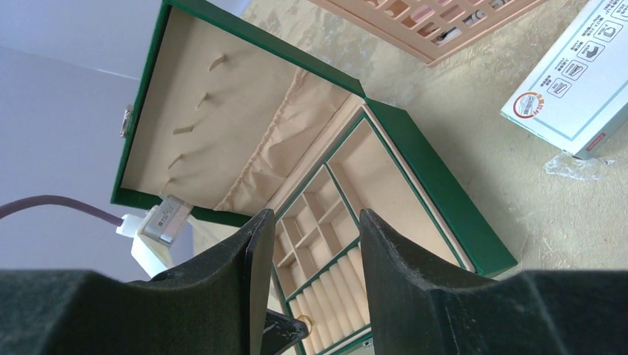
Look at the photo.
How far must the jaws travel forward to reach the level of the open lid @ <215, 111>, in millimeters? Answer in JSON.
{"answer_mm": 153}
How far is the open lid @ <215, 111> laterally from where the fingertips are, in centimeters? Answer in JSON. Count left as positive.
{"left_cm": 9.4}
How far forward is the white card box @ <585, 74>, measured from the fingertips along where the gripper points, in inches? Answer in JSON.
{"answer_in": 3.3}
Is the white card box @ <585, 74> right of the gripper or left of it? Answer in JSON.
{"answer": "right"}
